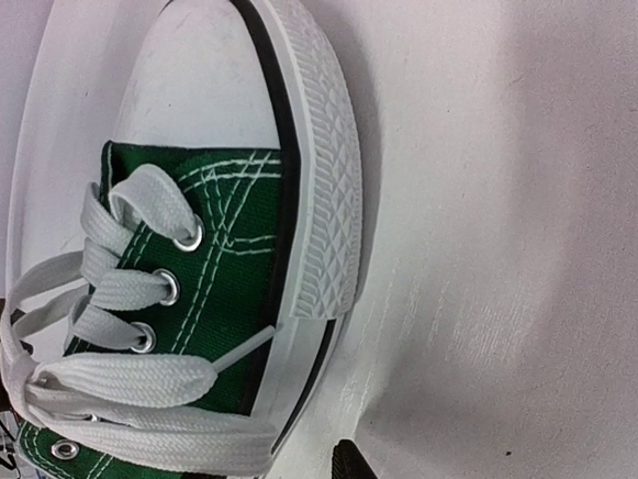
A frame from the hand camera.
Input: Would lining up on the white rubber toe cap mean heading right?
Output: no
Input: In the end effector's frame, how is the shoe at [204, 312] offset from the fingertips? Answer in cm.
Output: The TCP reaches the shoe at [204, 312] after a tool-frame translation of 2.0 centimeters left, 3.7 centimeters up and 1.5 centimeters forward.
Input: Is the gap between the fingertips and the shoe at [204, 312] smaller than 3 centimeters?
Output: no
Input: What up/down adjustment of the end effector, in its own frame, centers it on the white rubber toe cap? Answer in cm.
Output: In the wrist camera image, the vertical offset of the white rubber toe cap from the gripper's pointing line is 8.9 centimeters up.
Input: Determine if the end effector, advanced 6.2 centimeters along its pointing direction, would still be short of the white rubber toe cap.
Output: no
